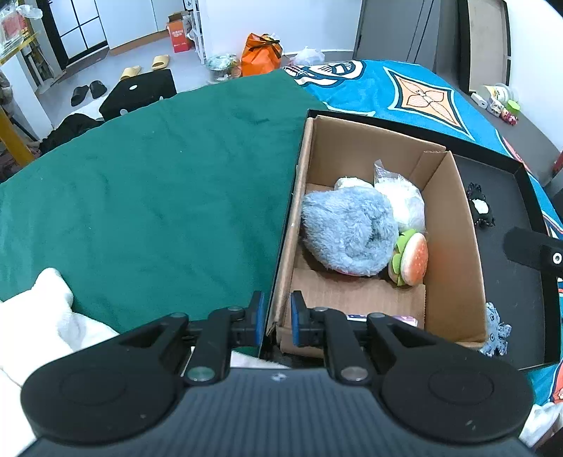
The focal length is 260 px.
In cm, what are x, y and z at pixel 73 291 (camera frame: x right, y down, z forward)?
(-25.1, 7.0, 24.4)

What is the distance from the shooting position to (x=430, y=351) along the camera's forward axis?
6.1 cm

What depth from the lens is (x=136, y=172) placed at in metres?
0.33

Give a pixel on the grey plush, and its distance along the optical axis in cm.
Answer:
[347, 232], 19.9 cm

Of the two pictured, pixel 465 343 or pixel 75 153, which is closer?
pixel 465 343

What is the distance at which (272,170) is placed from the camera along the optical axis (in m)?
0.33

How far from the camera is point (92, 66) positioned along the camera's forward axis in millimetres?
1556

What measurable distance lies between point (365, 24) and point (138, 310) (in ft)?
5.65

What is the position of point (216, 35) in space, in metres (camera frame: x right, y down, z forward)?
(-0.312, -1.016, 1.021)

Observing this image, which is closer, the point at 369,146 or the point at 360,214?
the point at 360,214

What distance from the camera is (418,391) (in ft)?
0.16

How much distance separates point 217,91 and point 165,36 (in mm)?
2087

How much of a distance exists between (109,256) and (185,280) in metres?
0.11

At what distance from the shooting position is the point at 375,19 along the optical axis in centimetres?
101.9

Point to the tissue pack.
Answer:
[407,320]

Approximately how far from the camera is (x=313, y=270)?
0.24 m

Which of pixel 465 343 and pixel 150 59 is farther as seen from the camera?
pixel 150 59

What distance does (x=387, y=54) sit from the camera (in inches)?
43.16

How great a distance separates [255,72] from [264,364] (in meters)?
1.24

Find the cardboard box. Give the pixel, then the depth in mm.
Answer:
(454, 246), 191 mm
